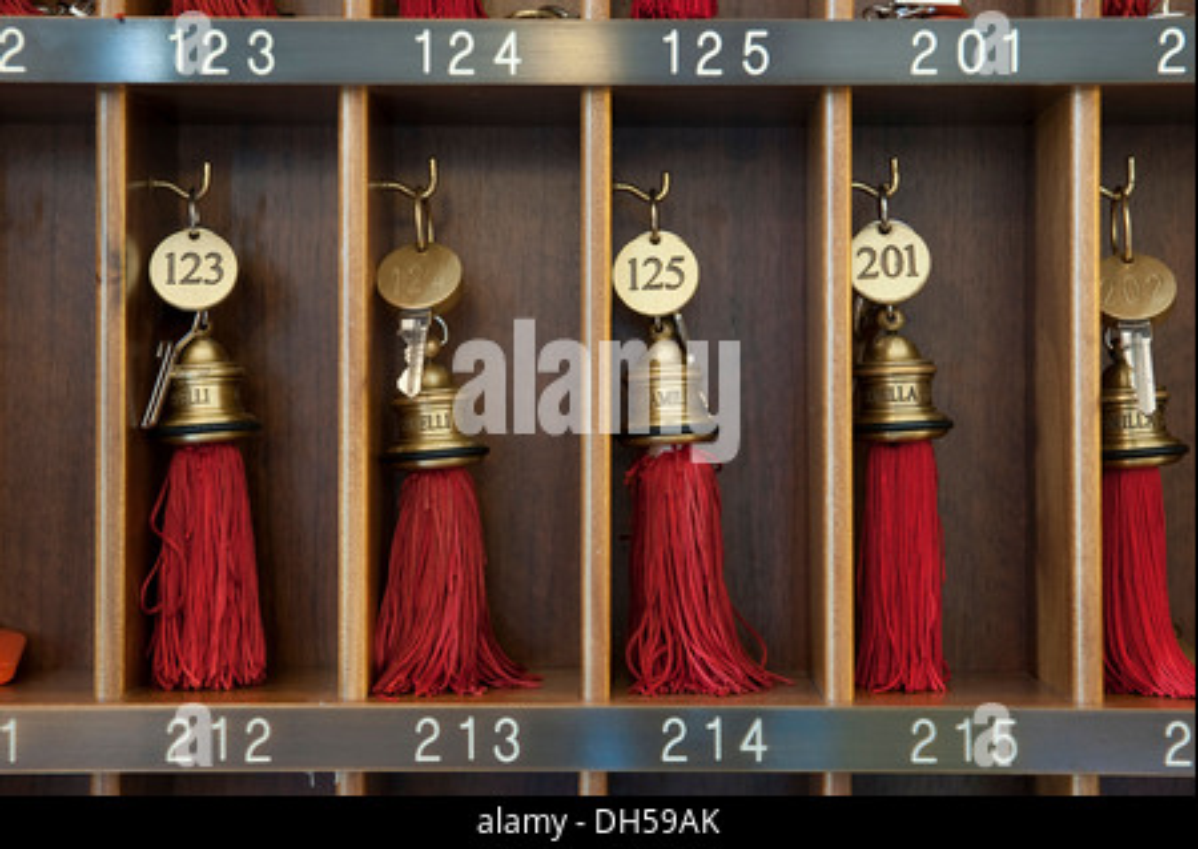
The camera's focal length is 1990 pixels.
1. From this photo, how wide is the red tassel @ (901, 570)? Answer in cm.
Approximately 3.5 cm.
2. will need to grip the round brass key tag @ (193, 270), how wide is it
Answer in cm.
My estimate is 3.5 cm.
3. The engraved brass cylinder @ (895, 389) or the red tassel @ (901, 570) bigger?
Going with the red tassel.
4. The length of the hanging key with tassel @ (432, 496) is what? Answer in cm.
Looks like 21.5 cm.
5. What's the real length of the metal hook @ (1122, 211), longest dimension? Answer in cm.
Roughly 4.3 cm at its longest.
